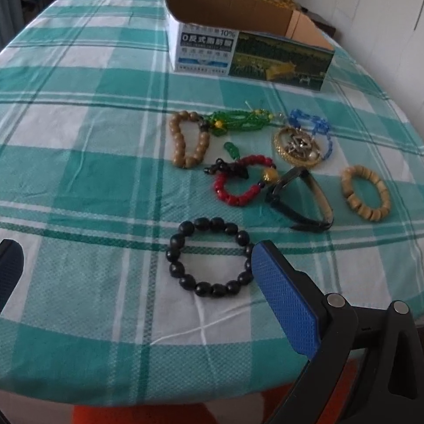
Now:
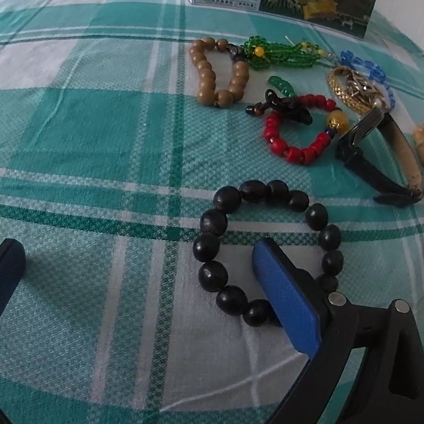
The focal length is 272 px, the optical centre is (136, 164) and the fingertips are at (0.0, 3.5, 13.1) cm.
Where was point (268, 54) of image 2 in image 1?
[225, 125]
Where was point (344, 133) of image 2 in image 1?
[272, 184]
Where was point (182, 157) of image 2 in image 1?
[161, 202]
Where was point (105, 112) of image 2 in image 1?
[113, 171]
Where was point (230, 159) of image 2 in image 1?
[190, 204]
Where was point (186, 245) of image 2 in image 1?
[162, 253]
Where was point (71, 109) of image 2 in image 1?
[90, 167]
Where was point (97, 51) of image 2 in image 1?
[104, 120]
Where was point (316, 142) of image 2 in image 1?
[249, 192]
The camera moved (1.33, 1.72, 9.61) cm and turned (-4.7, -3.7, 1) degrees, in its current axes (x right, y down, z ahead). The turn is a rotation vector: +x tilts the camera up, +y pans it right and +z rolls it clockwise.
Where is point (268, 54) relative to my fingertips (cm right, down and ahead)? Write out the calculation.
Same point in image 1: (225, 125)
Lens distortion: too large to triangulate
Depth by eye ≈ 18.4 cm
Right of the camera ≈ 10.5 cm
Down from the camera ≈ -8.8 cm
Offset = (right, down, depth) - fingertips = (10.5, -8.8, 18.4) - (0.0, 3.5, 13.1) = (10.5, -12.3, 5.3) cm
Between the fingers? no
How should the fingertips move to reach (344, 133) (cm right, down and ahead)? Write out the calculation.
Same point in image 1: (272, 184)
Lens distortion: too large to triangulate
Depth by eye ≈ 13.6 cm
Right of the camera ≈ 13.4 cm
Down from the camera ≈ -2.0 cm
Offset = (right, down, depth) - fingertips = (13.4, -2.0, 13.6) - (0.0, 3.5, 13.1) = (13.4, -5.5, 0.5) cm
Between the fingers? no
